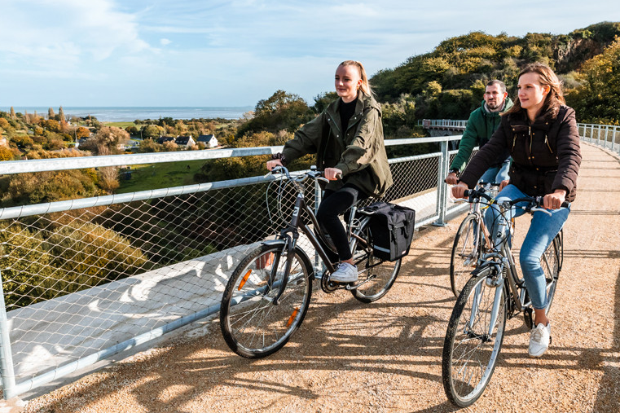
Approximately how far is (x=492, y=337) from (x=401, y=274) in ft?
6.69

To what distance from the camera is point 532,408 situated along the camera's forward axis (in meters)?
2.85

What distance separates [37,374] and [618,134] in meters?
23.0

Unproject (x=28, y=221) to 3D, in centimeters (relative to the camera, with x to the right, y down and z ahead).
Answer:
(-1097, 60, 2169)

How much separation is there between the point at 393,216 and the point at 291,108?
161ft

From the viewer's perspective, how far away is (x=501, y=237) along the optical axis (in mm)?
3062

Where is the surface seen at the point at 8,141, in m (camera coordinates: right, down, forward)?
(-29.63, -6.48, 54.91)

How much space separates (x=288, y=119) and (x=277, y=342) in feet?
158

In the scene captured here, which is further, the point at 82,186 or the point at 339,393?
the point at 82,186

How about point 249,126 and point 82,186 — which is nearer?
point 82,186

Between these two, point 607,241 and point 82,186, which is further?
point 82,186

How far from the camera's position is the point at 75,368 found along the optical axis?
3.17m

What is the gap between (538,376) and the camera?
316cm

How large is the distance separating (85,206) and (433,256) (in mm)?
3756

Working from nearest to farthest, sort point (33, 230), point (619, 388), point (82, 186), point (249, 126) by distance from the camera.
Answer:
point (619, 388) < point (33, 230) < point (82, 186) < point (249, 126)

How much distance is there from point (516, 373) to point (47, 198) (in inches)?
1124

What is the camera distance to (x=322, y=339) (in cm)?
376

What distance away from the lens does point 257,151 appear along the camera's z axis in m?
4.03

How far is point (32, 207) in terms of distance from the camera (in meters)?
2.76

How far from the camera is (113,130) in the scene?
5589 cm

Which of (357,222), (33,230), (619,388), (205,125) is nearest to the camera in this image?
(619,388)

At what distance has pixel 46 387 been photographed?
3247 mm

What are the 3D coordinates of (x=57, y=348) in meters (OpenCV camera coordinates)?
(-1.68, 0.95, 3.70)
